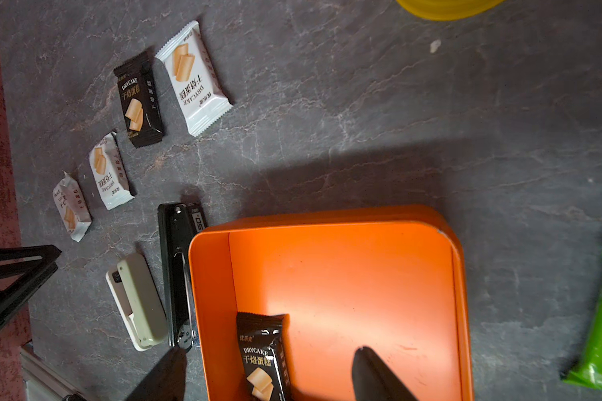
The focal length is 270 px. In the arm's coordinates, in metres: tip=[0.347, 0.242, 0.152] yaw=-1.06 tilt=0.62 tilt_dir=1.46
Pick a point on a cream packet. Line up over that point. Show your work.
Cream packet: at (202, 100)
Spot straight below the gripper: (354, 263)
Offset right in the picture ≈ -0.139 m
Offset up in the picture ≈ 0.128 m
Picture right, in the arm's axes = (cos(yaw), sin(yaw)) = (cos(-1.06), sin(-1.06)) = (0.489, -0.872)
Picture up, in the arm's axes = (-sin(yaw), cos(yaw)) = (0.872, 0.489)
Move = offset right × picture right + offset up × picture up = -0.139 × (0.489, -0.872) + 0.128 × (0.872, 0.489) = (0.044, 0.184) m
New position = tip + move = (0.347, 0.242) + (0.044, 0.184) = (0.391, 0.426) m
Distance to move = √(0.044² + 0.184²) = 0.189 m
Already lined up (within 0.02 m)? 0.189 ≥ 0.02, so no
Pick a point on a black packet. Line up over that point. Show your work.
Black packet: at (261, 341)
Spot straight below the gripper: (354, 263)
Offset right in the picture ≈ -0.076 m
Offset up in the picture ≈ -0.077 m
Picture right, in the arm's axes = (cos(yaw), sin(yaw)) = (cos(-1.06), sin(-1.06)) = (0.489, -0.872)
Picture up, in the arm's axes = (-sin(yaw), cos(yaw)) = (0.872, 0.489)
Move = offset right × picture right + offset up × picture up = -0.076 × (0.489, -0.872) + (-0.077) × (0.872, 0.489) = (-0.104, 0.029) m
New position = tip + move = (0.347, 0.242) + (-0.104, 0.029) = (0.243, 0.271) m
Distance to move = √((-0.104)² + 0.029²) = 0.108 m
Already lined up (within 0.02 m)? 0.108 ≥ 0.02, so no
